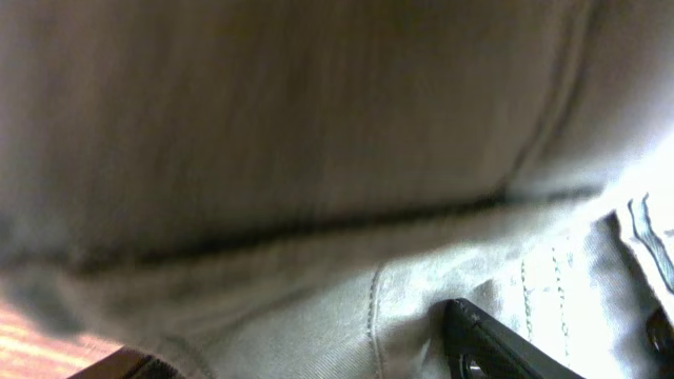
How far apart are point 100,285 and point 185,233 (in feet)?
0.087

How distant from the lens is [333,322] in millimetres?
93

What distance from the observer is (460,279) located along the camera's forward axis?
0.102 meters

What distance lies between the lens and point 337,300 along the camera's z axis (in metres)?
0.095

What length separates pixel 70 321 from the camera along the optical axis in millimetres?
98

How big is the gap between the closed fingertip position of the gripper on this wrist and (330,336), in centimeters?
0.7

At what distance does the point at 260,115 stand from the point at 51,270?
7.2cm

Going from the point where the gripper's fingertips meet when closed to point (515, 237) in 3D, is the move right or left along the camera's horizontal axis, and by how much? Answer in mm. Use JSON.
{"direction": "right", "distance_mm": 57}

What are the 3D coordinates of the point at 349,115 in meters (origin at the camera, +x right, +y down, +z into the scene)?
(0.003, -0.023, 0.104)

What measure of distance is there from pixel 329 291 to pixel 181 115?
6.4 centimetres

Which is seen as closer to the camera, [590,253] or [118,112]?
[118,112]

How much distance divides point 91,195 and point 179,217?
0.024 m

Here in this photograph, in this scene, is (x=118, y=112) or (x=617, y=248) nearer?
(x=118, y=112)

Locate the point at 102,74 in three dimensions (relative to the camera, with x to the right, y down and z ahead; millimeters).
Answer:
(-63, -31, 90)

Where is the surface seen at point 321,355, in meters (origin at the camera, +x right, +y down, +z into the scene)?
(-0.005, 0.044, 0.091)

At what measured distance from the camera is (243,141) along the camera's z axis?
0.324 feet

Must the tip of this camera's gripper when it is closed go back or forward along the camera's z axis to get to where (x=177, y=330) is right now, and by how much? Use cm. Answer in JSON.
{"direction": "back", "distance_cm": 2.5}

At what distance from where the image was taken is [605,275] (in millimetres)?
112

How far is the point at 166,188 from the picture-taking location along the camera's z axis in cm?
9.6

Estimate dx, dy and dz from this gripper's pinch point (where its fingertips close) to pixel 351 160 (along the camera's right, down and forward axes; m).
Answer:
(0.005, -0.043, 0.009)

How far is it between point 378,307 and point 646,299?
9.2cm

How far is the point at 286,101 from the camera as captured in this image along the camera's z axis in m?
0.100

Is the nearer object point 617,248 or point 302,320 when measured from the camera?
point 302,320

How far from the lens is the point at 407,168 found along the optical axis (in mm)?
108

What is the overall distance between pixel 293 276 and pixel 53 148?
0.073 metres
